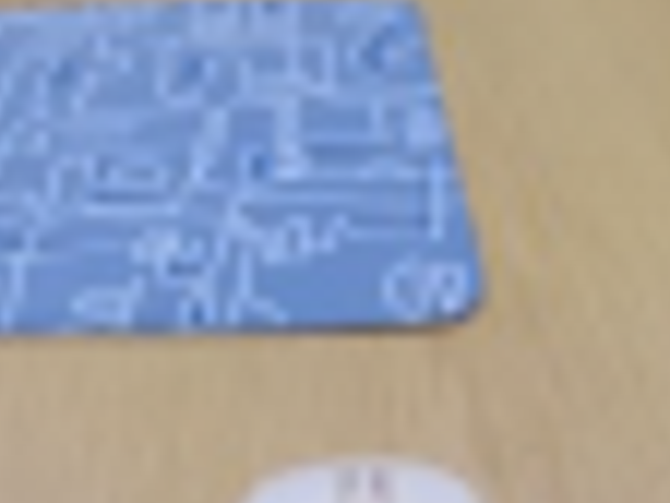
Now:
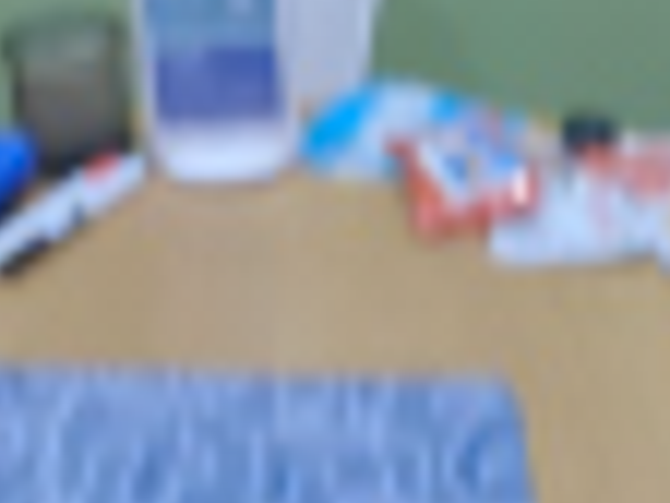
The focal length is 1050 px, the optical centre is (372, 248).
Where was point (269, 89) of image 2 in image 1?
out of view
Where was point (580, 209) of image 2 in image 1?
out of view
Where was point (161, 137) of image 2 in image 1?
out of view
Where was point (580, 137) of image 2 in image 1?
out of view
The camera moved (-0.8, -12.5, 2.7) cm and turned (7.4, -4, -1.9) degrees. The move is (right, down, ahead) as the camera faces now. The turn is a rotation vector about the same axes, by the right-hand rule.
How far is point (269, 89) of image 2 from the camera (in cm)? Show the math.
In image 1: out of view, so can't triangulate
Estimated depth ≈ 69.4 cm
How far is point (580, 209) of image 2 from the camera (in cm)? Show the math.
In image 1: out of view, so can't triangulate
Estimated depth ≈ 66.7 cm
